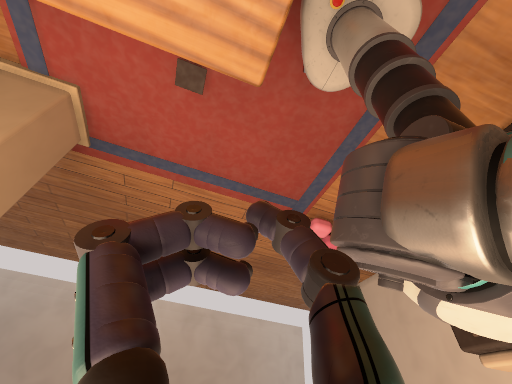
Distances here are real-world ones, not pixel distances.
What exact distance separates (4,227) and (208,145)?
8.880 feet

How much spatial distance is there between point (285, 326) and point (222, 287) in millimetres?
4838

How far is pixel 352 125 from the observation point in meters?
1.362

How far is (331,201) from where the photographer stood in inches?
73.35

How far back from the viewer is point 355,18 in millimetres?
704

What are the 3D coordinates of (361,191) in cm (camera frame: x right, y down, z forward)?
(7.0, 0.0, 15.8)

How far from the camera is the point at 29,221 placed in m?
2.437

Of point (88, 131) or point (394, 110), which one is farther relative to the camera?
point (88, 131)

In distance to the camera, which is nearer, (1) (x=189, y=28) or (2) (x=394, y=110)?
(2) (x=394, y=110)

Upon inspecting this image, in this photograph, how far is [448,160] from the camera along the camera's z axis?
11.4 cm

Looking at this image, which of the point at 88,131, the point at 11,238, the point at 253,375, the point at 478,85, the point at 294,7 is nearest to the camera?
the point at 294,7

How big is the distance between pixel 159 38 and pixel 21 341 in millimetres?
4382

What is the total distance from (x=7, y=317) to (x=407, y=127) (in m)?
4.789

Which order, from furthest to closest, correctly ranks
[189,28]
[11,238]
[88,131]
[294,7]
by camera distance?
[11,238]
[88,131]
[294,7]
[189,28]

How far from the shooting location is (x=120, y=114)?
1.431 meters

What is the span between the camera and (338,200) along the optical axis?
0.180 metres

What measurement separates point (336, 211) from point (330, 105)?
125.9 centimetres

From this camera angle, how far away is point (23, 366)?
9.502 ft

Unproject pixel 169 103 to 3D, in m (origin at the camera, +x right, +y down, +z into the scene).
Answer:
(-0.493, -0.505, 1.354)

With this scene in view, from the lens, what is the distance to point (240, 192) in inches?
72.13

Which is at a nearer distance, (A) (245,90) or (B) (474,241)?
(B) (474,241)

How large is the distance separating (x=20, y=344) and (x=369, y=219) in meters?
4.600

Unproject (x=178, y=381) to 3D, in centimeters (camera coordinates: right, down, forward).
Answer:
(-107.3, 262.4, 328.8)
